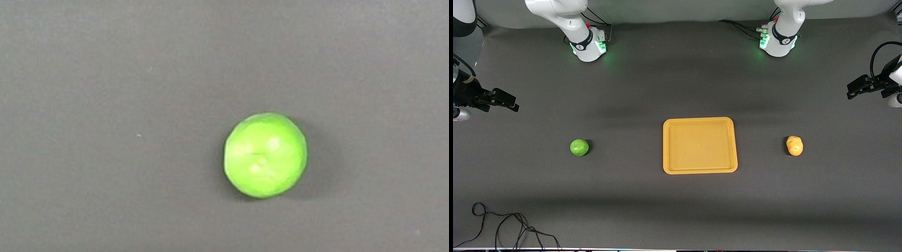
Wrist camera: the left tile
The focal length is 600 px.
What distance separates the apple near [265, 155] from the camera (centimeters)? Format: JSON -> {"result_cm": 52.2}
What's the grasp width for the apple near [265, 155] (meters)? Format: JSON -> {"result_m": 0.075}
